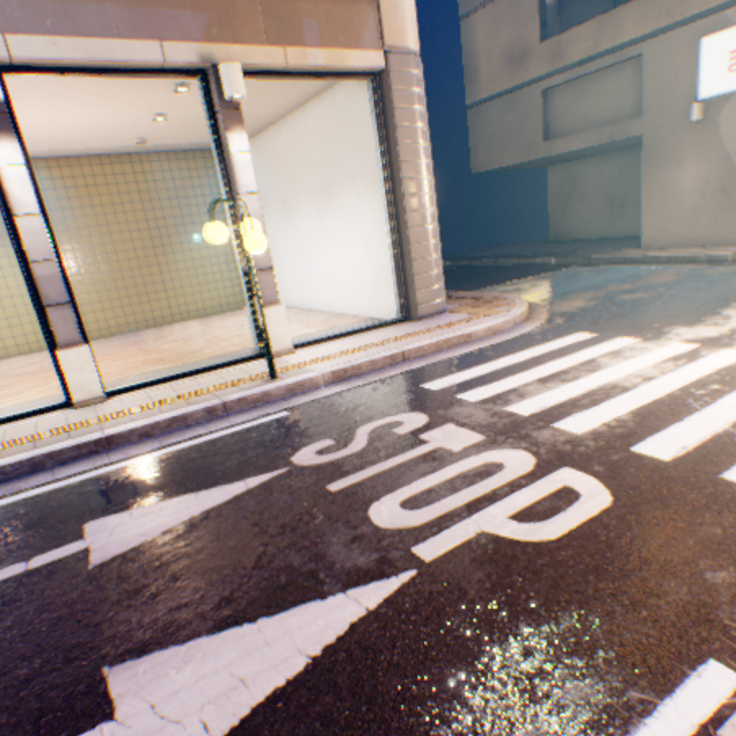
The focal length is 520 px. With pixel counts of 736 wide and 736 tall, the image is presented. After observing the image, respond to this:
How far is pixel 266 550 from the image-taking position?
363cm

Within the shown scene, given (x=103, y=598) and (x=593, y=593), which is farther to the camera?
(x=103, y=598)

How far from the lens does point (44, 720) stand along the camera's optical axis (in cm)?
250

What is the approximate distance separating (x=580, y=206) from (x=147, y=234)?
17.8 meters

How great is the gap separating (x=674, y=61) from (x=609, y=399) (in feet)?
45.2

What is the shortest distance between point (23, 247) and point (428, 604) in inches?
275

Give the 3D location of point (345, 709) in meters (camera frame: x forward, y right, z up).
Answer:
(2.28, -0.10, -1.55)

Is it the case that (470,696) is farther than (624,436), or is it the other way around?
(624,436)

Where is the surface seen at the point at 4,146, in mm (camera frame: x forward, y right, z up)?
(6694, -4374, 2651)

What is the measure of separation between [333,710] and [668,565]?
1.99 m

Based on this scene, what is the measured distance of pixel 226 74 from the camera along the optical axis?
294 inches

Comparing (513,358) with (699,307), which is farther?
(699,307)

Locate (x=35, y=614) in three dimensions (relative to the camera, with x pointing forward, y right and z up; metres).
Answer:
(3.34, -2.13, -1.59)

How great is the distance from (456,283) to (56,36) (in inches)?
469

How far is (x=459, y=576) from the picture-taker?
3.03 m

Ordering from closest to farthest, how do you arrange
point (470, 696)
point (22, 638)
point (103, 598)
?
point (470, 696) < point (22, 638) < point (103, 598)

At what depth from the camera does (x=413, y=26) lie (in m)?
9.24

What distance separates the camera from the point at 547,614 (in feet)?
8.63

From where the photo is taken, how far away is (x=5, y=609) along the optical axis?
345cm

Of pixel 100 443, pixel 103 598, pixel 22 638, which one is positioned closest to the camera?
pixel 22 638

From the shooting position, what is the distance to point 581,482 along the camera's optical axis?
386cm

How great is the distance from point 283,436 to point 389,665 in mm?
3512

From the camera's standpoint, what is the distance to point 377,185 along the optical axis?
9925mm
